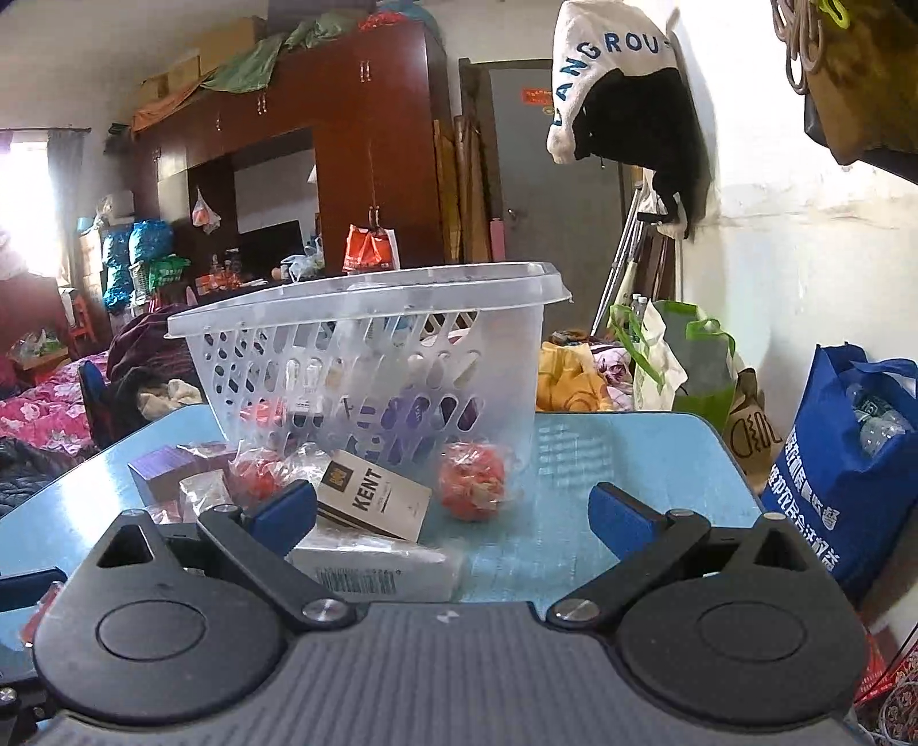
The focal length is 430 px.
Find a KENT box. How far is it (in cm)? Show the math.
Location: (373, 497)
Opposite edges: (322, 477), (423, 521)
Apparent span = √((423 - 322)² + (521 - 477)²) = 110 px
Real span ≈ 5.7 cm
Distance = focal length · real span / apparent span = 430 · 5.7 / 110 = 22.3 cm
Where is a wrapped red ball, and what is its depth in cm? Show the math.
Location: (474, 480)
Opposite edges: (472, 443), (472, 521)
Apparent span = 521 - 443 = 78 px
Real span ≈ 4.4 cm
Distance = focal length · real span / apparent span = 430 · 4.4 / 78 = 24.3 cm
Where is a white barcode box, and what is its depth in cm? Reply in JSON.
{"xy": [373, 566], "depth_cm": 16.9}
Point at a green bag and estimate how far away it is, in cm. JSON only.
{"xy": [689, 356], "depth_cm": 66.6}
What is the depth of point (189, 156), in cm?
247.8
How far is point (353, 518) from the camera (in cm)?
20.0
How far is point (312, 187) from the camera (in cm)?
282.2
